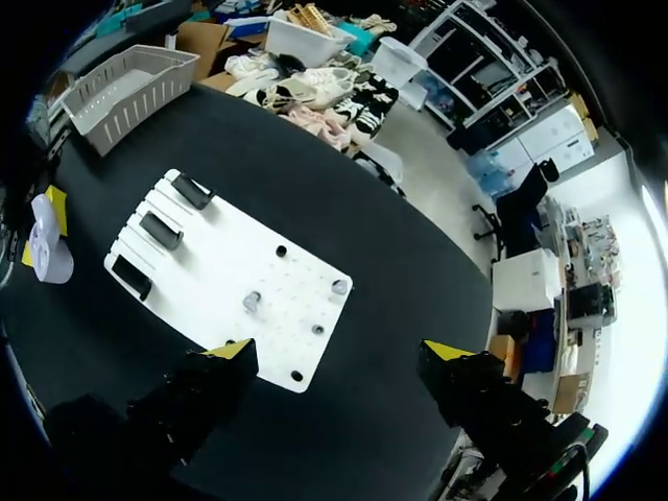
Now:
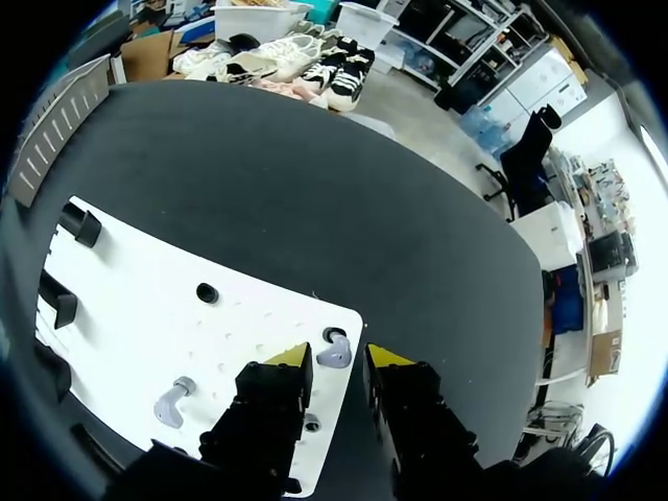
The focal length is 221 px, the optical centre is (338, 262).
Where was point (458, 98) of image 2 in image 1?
[470, 140]
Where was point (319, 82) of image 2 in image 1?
[347, 116]
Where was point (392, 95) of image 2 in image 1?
[409, 128]
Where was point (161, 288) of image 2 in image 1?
[252, 244]
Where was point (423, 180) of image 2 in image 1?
[403, 216]
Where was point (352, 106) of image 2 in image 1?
[369, 141]
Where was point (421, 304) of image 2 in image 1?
[386, 285]
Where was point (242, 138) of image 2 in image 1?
[302, 171]
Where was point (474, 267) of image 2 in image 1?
[426, 275]
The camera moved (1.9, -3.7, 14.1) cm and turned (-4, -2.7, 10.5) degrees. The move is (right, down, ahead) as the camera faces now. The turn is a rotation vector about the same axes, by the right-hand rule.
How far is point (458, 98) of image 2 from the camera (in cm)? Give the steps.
In image 1: (470, 140)
Lens distortion: too large to triangulate
Estimated depth ≈ 184.1 cm
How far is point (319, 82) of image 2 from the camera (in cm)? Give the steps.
In image 1: (347, 116)
Lens distortion: too large to triangulate
Estimated depth ≈ 50.3 cm
